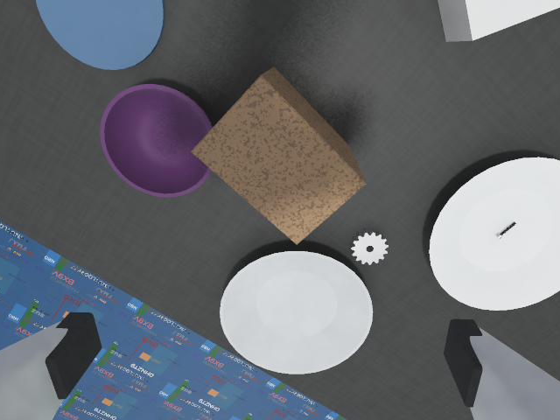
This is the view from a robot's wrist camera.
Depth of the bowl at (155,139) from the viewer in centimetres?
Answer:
31.0
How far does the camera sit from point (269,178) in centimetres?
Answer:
22.2
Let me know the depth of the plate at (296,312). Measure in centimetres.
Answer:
37.1
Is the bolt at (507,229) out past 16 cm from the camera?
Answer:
yes
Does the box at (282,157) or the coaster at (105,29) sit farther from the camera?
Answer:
coaster
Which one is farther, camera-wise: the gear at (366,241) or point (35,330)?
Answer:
point (35,330)
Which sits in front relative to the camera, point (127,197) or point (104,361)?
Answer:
point (127,197)
